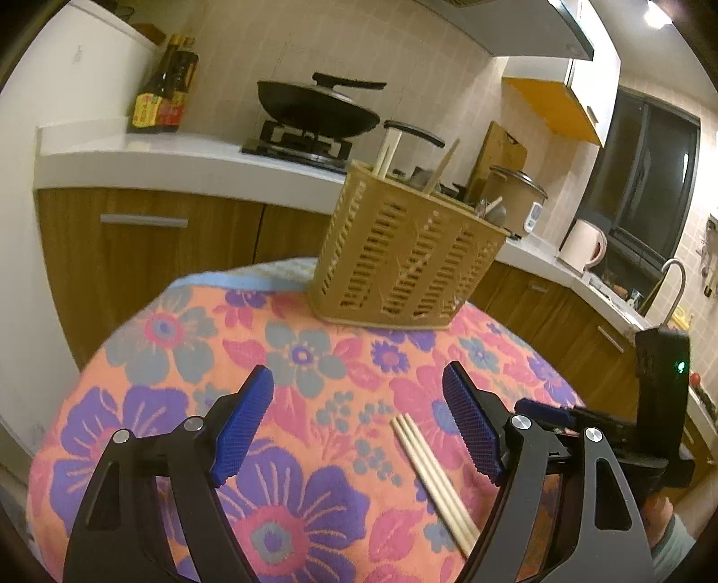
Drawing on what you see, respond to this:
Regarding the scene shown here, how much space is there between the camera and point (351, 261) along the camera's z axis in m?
0.240

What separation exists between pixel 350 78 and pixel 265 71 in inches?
11.33

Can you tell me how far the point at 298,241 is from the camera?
40.4cm

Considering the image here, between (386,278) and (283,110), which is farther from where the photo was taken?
(283,110)

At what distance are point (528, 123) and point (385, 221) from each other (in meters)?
1.448

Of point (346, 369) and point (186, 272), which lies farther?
point (186, 272)

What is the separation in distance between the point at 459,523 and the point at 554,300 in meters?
1.019

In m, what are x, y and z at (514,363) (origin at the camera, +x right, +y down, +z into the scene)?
(0.219, 0.093, 0.336)

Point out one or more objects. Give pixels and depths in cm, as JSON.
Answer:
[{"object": "loose chopsticks", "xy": [431, 476], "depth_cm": 15.9}, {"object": "slotted utensil basket", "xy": [403, 259], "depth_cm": 24.9}, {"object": "flowered cloth", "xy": [189, 358], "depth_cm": 17.0}]

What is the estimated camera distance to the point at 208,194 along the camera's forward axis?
0.973 feet

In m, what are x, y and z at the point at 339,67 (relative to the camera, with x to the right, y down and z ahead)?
(-0.065, -0.771, 0.685)

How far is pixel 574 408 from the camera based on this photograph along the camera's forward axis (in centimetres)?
18.1

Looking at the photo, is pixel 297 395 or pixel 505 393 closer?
pixel 297 395

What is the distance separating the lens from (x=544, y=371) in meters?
0.349

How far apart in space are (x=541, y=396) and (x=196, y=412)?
379mm

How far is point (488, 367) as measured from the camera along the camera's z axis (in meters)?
0.304

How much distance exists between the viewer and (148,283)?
33.6 centimetres

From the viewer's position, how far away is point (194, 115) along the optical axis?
61.4 cm
